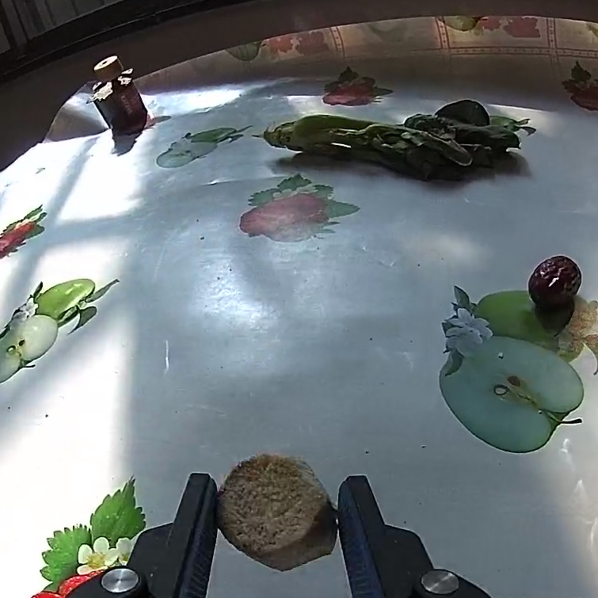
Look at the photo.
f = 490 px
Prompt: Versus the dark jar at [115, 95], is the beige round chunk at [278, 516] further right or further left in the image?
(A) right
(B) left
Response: (A) right

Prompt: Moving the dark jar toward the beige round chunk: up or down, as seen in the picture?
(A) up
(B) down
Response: (B) down

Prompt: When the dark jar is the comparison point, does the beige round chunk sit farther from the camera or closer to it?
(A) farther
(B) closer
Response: (B) closer

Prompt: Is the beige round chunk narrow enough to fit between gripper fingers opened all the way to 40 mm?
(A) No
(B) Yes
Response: (B) Yes

